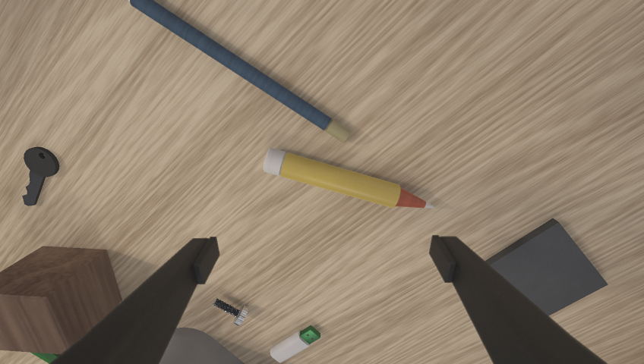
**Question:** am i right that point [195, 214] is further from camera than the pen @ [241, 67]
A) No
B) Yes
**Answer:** B

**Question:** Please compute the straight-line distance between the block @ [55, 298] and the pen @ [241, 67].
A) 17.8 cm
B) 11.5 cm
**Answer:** A

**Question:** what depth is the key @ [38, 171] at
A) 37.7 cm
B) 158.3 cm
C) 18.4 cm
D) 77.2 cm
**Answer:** C

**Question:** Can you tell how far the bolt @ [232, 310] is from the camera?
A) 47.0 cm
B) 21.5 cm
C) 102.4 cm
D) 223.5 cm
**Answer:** B

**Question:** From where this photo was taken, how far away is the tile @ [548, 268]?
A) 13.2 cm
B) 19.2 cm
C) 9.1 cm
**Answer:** B

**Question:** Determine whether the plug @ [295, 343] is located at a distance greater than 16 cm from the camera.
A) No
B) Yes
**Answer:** B

